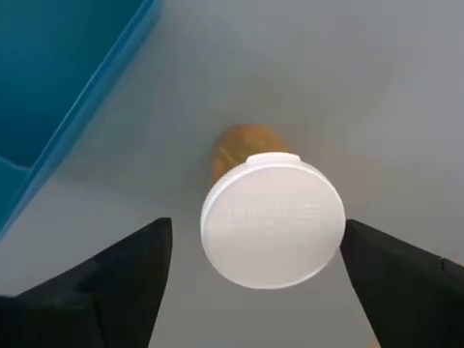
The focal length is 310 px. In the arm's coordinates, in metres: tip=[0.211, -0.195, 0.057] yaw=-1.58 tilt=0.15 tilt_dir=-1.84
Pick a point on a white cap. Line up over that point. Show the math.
White cap: at (274, 217)
Where the gripper would land: (258, 231)
Error right in the image: about 0.001 m
Error up in the image: about 0.014 m
Image right, in the arm's axes = (cos(yaw), sin(yaw)) = (cos(-1.58), sin(-1.58)) = (-0.009, -1.000)
Image up, in the arm's axes = (-sin(yaw), cos(yaw)) = (1.000, -0.009)
Move = error right * image right + error up * image up = 0.001 * (-0.009, -1.000) + 0.014 * (1.000, -0.009) = (0.014, -0.001) m
Goal = tip + move = (0.211, -0.195) + (0.014, -0.001) = (0.225, -0.196) m
Length of the move = sqrt(0.014^2 + (-0.001)^2) = 0.014 m
Lined up before moving (within 0.02 m)? 0.014 < 0.02, so yes
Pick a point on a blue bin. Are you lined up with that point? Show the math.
Blue bin: at (6, 126)
Where the gripper would land: (258, 231)
Error right in the image: about -0.105 m
Error up in the image: about 0.028 m
Image right, in the arm's axes = (cos(yaw), sin(yaw)) = (cos(-1.58), sin(-1.58)) = (-0.009, -1.000)
Image up, in the arm's axes = (-sin(yaw), cos(yaw)) = (1.000, -0.009)
Move = error right * image right + error up * image up = -0.105 * (-0.009, -1.000) + 0.028 * (1.000, -0.009) = (0.029, 0.105) m
Goal = tip + move = (0.211, -0.195) + (0.029, 0.105) = (0.240, -0.090) m
Length of the move = sqrt(0.029^2 + 0.105^2) = 0.109 m
Lined up (within 0.02 m)? 0.109 >= 0.02, so no
